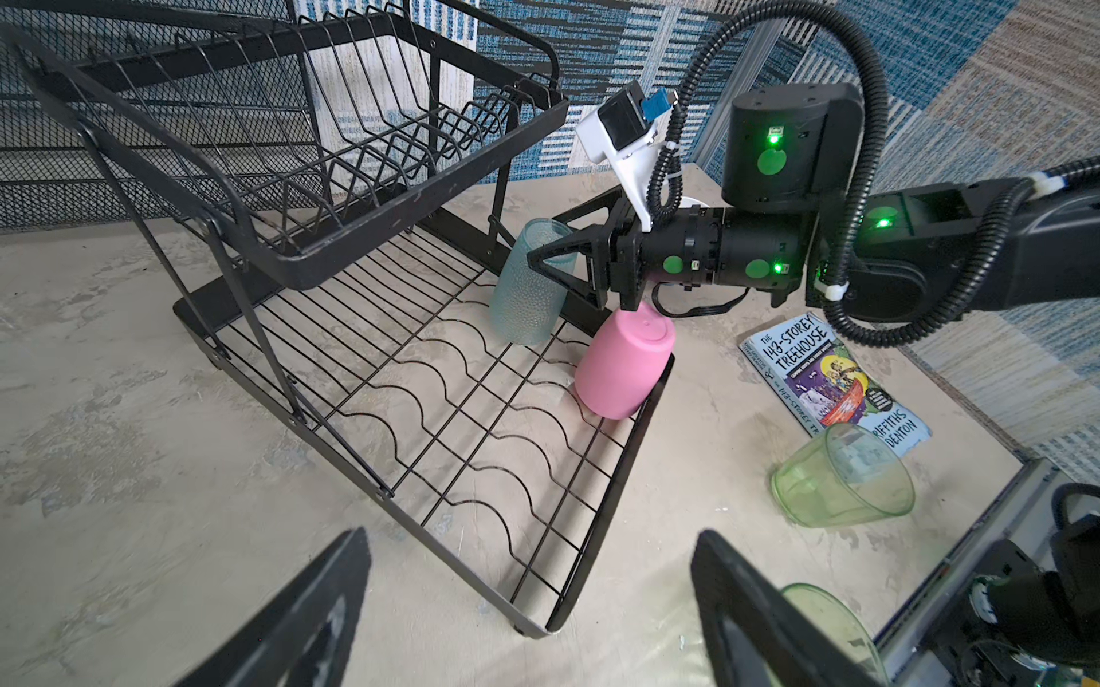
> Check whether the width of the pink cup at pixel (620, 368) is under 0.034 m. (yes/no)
No.
